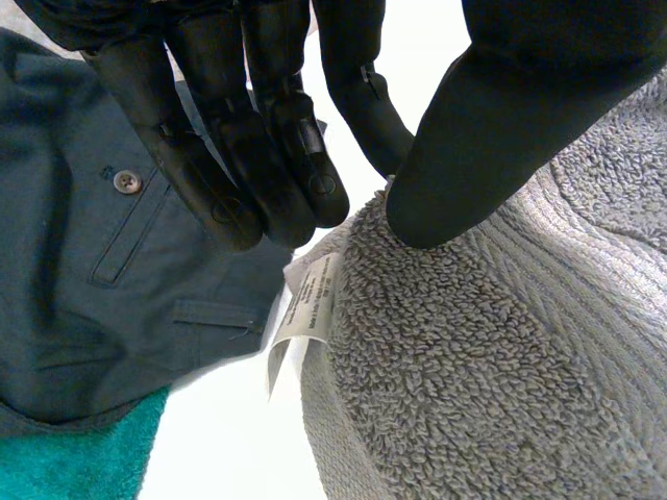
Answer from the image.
How far from the camera would you say the surface at (290, 149) is, in centimeters? Just the number.
Answer:
12.6
How far from the camera would you say the pocket at (129, 235) is, in centimeters? Just the number.
Answer:
24.6
How far from the camera would you say the surface at (39, 126) is, in centimeters? Just the number.
Answer:
23.0
How far from the camera would you say the surface at (150, 440) is, in centimeters? Just the number.
Answer:
23.0
